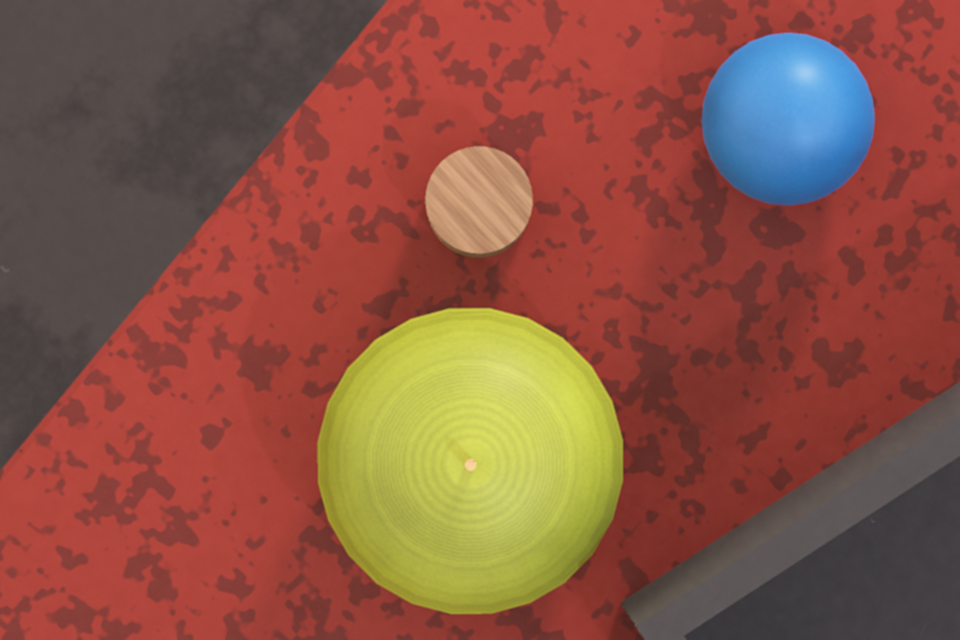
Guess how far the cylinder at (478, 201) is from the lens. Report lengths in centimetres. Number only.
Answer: 76.8
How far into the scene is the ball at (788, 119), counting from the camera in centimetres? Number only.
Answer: 75.2
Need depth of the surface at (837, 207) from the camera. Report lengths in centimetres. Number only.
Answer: 79.4
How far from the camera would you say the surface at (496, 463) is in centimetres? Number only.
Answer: 72.4
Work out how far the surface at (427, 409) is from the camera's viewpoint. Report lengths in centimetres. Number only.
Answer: 72.6
